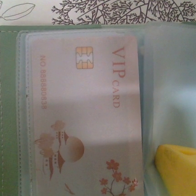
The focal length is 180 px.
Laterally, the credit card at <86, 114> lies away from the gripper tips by 0.002 meters to the right.
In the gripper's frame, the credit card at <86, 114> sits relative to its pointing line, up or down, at 0.021 meters up.
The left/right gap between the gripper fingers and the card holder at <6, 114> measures 0.041 meters to the left.
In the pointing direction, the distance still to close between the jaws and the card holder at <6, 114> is 0.010 meters.
